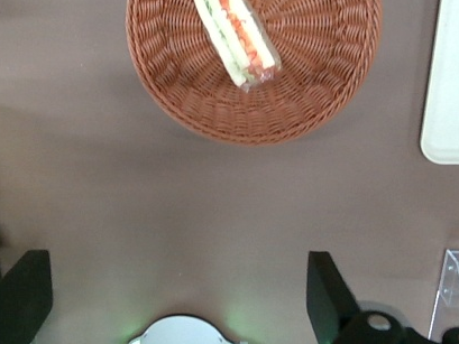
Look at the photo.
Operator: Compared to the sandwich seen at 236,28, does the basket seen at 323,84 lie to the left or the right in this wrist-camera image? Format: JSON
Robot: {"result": "right"}
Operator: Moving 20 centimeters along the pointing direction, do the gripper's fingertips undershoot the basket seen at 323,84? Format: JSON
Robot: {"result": true}
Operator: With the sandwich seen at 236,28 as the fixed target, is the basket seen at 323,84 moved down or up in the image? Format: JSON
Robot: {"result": "up"}
